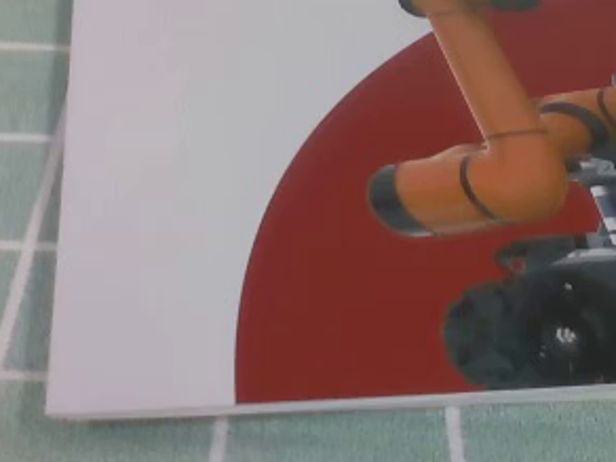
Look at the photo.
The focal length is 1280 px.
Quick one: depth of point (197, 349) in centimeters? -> The camera is separated from point (197, 349) by 27.6 cm.
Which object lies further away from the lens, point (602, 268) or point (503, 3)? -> Seen from the camera, of point (602, 268) and point (503, 3) the further one is point (503, 3).
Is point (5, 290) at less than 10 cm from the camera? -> no
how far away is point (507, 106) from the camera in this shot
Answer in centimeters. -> From the viewpoint of this photo, point (507, 106) is 34.2 cm away.
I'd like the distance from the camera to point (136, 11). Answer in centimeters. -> The camera is separated from point (136, 11) by 37.4 cm.
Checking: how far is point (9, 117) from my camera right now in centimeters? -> The depth of point (9, 117) is 33.9 cm.
